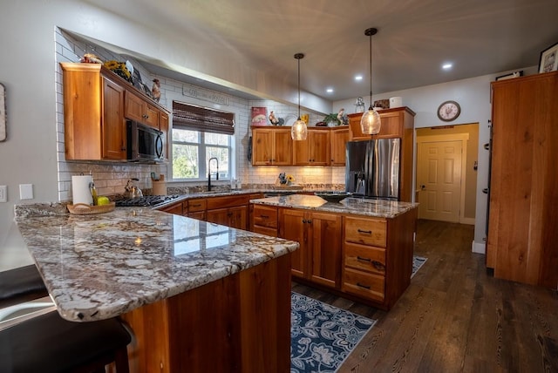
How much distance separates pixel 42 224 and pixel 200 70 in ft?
7.44

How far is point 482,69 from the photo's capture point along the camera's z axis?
12.3ft

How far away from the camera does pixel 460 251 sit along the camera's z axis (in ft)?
13.2

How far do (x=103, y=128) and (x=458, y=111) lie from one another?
484 centimetres

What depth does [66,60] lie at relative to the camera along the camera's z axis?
7.16ft

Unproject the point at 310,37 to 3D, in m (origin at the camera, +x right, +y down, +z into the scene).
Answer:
(0.36, -1.67, 2.93)

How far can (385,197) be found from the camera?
165 inches

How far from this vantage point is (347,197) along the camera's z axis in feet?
10.4

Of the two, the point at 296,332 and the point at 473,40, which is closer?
the point at 296,332

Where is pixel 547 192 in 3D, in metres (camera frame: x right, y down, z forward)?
(2.84, 0.06, 2.75)

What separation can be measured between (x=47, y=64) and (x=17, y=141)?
0.65 metres

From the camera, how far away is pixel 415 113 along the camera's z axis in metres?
4.55

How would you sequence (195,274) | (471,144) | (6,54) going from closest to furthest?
(195,274) < (6,54) < (471,144)

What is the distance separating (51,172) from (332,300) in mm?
2666

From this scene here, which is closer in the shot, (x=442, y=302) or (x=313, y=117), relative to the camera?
(x=442, y=302)

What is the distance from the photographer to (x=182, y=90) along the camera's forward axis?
13.8 feet

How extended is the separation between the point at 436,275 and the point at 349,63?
2.95 metres

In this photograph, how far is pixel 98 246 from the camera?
3.89 feet

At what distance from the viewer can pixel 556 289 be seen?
270cm

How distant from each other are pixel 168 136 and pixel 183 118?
45 centimetres

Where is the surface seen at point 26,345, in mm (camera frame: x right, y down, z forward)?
(-865, 545, 892)

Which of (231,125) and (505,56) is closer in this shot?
(505,56)

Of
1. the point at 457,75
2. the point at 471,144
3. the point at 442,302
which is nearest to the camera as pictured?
the point at 442,302
